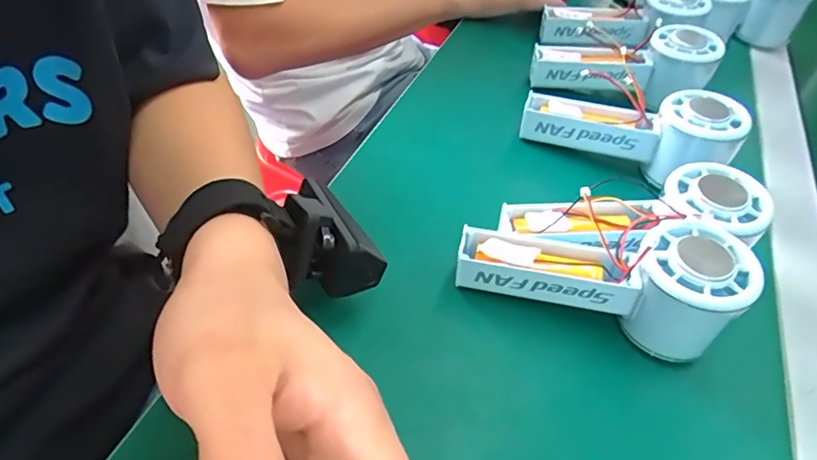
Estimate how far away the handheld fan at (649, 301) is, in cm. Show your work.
Edge pixels: (456, 285), (764, 285)
Real size ≈ 17.3 cm
Size in pixels = 764 − 456 = 308 px
Focal length ≈ 520 px
Depth = focal length × real size ÷ size in pixels = 520 × 17.3 ÷ 308 = 29.2 cm
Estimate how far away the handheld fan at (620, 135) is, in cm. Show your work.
Edge pixels: (519, 135), (750, 132)
Real size ≈ 17.1 cm
Size in pixels = √((750 − 519)² + (135 − 132)²) = 231 px
Depth = focal length × real size ÷ size in pixels = 520 × 17.1 ÷ 231 = 38.5 cm
